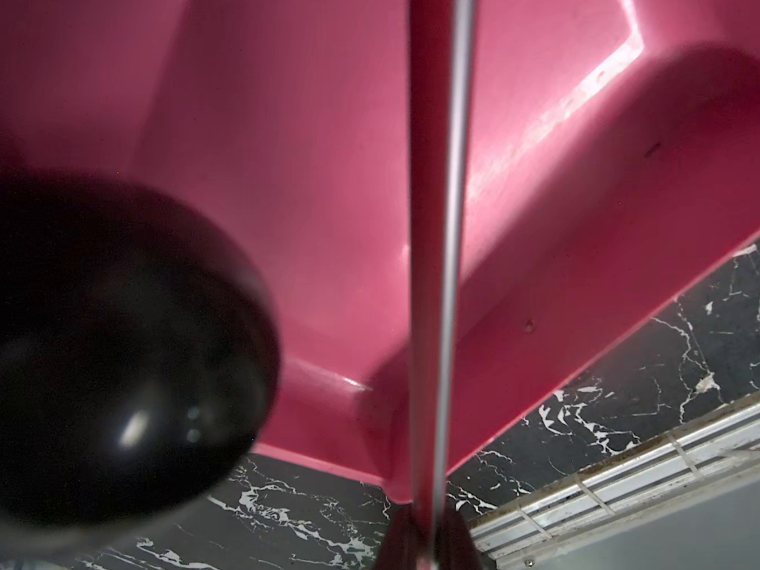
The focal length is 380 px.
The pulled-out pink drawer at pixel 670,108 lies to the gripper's right.
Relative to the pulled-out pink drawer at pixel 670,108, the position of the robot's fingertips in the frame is lower.
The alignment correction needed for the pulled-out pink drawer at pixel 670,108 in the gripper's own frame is 3 inches to the right and 4 inches up.
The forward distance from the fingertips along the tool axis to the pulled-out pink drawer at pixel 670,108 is 3 inches.
